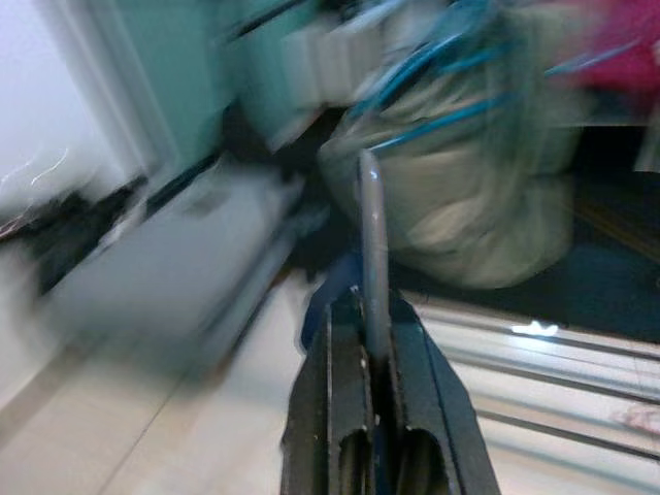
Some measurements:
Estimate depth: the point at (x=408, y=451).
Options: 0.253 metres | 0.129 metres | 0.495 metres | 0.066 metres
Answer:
0.066 metres
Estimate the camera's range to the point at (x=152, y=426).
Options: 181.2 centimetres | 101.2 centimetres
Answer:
101.2 centimetres
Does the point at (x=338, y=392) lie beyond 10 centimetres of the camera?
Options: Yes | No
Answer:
No
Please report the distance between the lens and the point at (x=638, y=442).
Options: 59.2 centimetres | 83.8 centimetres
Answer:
83.8 centimetres
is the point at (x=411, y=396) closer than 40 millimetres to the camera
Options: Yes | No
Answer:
No
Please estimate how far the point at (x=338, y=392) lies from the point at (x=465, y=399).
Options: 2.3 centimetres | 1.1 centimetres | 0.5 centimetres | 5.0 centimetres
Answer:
2.3 centimetres
